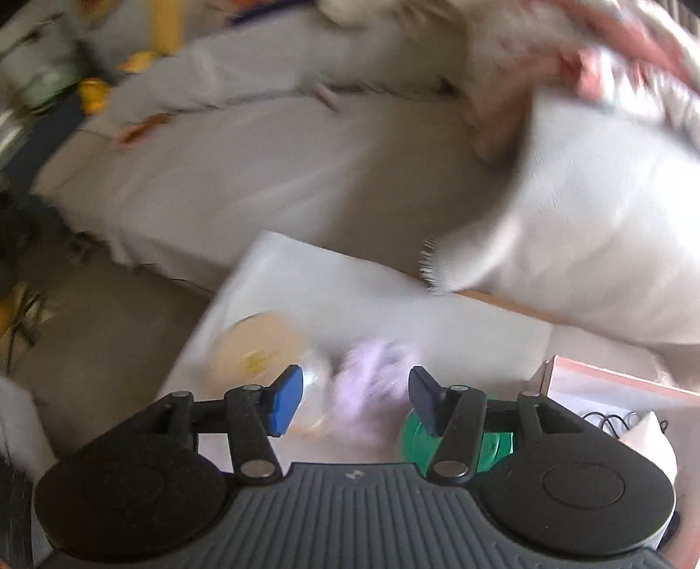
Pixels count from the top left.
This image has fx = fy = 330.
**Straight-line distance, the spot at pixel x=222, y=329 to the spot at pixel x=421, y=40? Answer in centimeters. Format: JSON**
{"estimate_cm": 73.0}

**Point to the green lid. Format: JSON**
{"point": [414, 442]}

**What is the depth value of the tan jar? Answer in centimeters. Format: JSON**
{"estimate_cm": 20.9}

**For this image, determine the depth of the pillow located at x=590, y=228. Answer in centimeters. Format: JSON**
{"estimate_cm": 17.3}

